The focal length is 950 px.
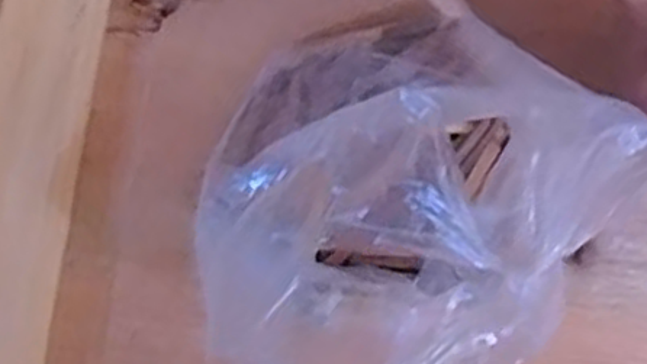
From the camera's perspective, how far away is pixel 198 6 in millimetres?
518

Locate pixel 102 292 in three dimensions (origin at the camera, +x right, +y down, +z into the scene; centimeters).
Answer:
(-11.5, 5.7, 49.1)

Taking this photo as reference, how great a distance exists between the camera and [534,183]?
13.63 inches

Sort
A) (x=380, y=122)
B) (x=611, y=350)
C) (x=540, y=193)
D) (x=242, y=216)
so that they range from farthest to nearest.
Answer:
(x=611, y=350), (x=242, y=216), (x=380, y=122), (x=540, y=193)

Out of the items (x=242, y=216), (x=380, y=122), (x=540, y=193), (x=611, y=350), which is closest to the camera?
(x=540, y=193)

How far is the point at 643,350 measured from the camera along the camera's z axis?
0.48 m

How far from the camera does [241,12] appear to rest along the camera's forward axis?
1.705 feet

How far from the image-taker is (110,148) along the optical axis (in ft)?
1.66

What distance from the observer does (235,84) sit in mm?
512

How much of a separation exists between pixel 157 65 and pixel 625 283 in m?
0.27

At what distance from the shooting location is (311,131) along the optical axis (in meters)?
0.42

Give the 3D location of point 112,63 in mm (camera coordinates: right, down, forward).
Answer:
(-114, -64, 516)

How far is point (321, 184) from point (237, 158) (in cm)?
9.1

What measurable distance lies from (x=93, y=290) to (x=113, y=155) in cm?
7.2

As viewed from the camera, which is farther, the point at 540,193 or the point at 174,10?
the point at 174,10

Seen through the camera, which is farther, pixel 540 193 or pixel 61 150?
pixel 61 150

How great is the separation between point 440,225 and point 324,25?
189mm

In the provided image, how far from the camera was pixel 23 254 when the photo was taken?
493mm

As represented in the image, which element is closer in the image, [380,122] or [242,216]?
[380,122]

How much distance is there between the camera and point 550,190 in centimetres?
34.6

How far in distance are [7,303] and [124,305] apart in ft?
0.19

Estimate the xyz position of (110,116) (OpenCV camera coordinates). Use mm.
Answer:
(-114, -35, 510)

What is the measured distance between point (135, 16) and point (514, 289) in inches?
10.93
